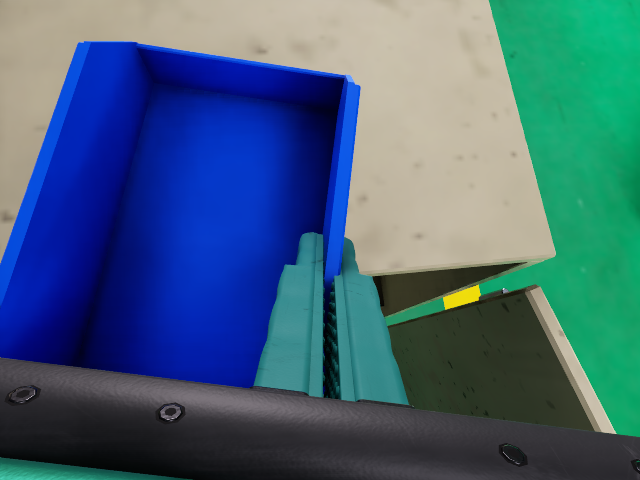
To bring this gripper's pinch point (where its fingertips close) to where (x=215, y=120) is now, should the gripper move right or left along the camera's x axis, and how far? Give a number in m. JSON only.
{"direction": "left", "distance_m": 0.065}

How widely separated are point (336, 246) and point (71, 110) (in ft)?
0.410

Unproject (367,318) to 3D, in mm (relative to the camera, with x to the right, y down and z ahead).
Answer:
(15, 25, 128)

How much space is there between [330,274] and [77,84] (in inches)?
5.27

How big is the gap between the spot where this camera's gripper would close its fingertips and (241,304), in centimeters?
5.2

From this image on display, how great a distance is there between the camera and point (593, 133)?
1.570 metres

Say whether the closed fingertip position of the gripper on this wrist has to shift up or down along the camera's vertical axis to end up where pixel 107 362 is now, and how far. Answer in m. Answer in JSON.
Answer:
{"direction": "down", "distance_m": 0.053}

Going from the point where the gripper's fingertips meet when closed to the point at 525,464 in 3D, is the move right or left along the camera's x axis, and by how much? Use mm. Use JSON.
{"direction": "right", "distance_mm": 32}

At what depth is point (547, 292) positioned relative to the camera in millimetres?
1381

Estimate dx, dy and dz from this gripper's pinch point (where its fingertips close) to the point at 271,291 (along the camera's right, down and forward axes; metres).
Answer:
(-0.028, 0.019, 0.012)

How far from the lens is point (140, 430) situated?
0.209ft

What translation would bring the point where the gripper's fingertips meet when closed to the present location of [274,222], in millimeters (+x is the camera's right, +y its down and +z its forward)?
(-28, -18, 23)

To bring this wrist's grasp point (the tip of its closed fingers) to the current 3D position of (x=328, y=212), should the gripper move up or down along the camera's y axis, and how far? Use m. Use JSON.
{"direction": "up", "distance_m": 0.022}

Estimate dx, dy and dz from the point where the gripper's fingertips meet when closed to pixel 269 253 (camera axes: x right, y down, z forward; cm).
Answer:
(-3.0, -0.1, 1.8)

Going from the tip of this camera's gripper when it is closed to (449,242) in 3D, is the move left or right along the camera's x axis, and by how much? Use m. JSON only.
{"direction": "right", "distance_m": 0.097}

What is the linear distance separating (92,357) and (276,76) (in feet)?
0.582

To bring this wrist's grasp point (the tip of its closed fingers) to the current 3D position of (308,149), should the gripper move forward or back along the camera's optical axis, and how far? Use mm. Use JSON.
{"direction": "forward", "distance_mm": 37}

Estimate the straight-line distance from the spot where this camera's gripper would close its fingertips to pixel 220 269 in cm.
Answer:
5.8

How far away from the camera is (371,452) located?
0.217ft

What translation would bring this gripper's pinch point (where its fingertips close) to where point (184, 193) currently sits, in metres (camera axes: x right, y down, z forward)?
(-0.079, -0.035, 0.024)
